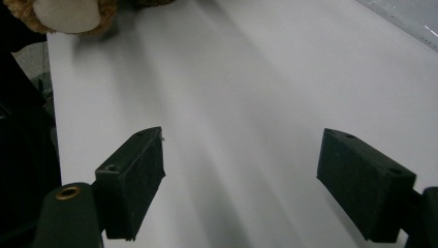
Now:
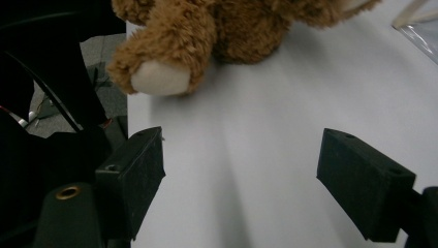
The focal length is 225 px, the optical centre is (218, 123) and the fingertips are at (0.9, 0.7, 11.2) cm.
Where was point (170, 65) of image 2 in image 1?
out of view
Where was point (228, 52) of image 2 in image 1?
out of view
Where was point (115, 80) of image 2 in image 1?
[16, 11]
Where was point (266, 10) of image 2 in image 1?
out of view
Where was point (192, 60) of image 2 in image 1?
out of view
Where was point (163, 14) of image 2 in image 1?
out of view
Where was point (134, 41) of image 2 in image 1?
out of view
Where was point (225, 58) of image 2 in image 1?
[140, 1]
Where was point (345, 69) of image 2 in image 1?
out of view
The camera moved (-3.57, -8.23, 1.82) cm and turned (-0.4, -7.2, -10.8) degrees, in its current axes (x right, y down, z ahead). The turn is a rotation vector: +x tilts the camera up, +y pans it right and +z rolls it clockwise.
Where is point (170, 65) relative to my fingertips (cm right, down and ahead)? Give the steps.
Same point in image 1: out of view, so can't triangulate
Estimated depth ~ 17.4 cm
Right of the camera = (x - centre x) * depth / focal length = (170 - 218) * 17.4 / 225 = -3.7 cm
Down from the camera = (y - centre y) * depth / focal length = (65 - 123) * 17.4 / 225 = -4.5 cm
Offset = (right, down, depth) - fingertips = (-3.7, -4.5, 17.4) - (0.9, 0.7, 11.2) = (-4.6, -5.2, 6.2) cm
If I closed now, would that point be between the fingertips? no
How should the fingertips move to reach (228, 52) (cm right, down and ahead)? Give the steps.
Same point in image 1: out of view, so can't triangulate
Estimated depth ~ 23.1 cm
Right of the camera = (x - centre x) * depth / focal length = (228 - 218) * 23.1 / 225 = 1.0 cm
Down from the camera = (y - centre y) * depth / focal length = (52 - 123) * 23.1 / 225 = -7.3 cm
Offset = (right, down, depth) - fingertips = (1.0, -7.3, 23.1) - (0.9, 0.7, 11.2) = (0.1, -8.0, 11.9) cm
If I closed now, would that point be between the fingertips? no
